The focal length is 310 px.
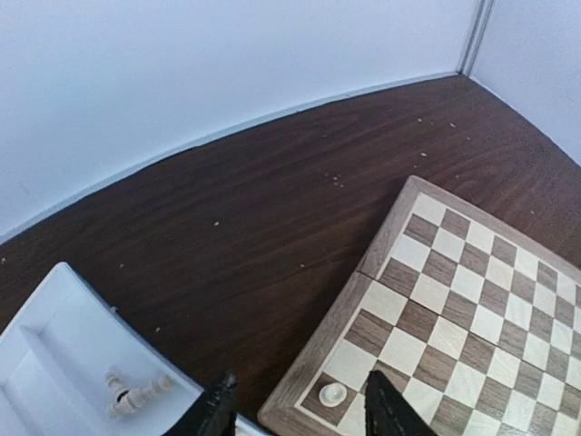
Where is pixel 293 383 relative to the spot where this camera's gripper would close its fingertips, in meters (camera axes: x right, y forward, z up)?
(-0.005, 0.107, -0.060)

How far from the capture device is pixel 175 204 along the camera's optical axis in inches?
12.86

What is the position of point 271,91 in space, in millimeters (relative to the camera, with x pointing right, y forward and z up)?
(-40, 421, 200)

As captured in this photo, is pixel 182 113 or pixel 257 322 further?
pixel 182 113

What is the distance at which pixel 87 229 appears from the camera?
1.002 feet

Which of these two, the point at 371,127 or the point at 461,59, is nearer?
the point at 371,127

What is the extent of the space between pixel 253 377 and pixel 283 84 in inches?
15.26

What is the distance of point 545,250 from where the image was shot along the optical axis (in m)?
0.267

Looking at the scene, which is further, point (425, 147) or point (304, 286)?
point (425, 147)

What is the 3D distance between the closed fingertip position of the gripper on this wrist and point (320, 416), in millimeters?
124

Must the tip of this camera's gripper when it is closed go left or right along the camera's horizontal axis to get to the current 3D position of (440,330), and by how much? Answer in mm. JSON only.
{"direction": "right", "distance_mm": 114}

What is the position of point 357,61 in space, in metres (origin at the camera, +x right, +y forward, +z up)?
(0.098, 0.456, 0.278)

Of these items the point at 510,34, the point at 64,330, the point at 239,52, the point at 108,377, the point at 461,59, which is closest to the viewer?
the point at 108,377

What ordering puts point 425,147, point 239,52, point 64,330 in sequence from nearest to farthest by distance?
point 64,330 < point 239,52 < point 425,147

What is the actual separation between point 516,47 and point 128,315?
81.5 cm

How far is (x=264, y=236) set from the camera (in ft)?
0.997

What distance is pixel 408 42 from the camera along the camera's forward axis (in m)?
0.474

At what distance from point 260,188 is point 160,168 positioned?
14.1 cm

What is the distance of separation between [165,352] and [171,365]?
0.067ft

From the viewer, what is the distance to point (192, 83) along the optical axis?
13.69 inches

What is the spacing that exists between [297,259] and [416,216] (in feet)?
0.411

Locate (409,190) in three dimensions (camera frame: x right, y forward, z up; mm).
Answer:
(118, 310, 39)

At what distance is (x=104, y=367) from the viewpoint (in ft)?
0.706

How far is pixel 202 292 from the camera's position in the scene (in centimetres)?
26.7

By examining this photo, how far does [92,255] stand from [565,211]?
628mm

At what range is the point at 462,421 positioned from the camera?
178 millimetres

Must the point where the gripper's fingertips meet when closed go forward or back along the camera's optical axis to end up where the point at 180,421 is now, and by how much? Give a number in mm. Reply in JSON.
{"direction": "back", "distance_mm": 32}
